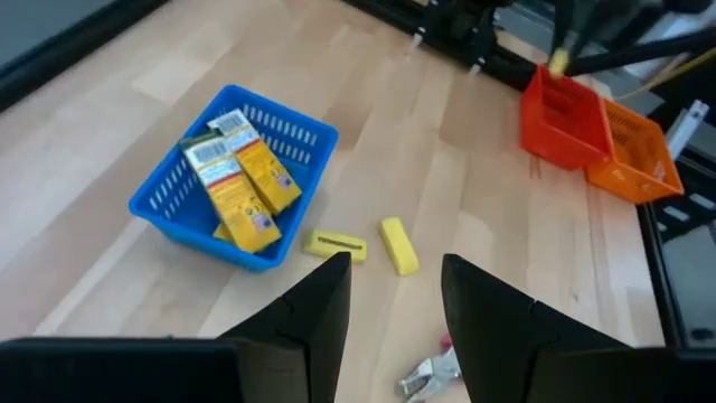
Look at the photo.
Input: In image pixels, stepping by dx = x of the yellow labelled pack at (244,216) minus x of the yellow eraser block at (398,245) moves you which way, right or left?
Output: left
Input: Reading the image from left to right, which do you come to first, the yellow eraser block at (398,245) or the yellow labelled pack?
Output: the yellow labelled pack
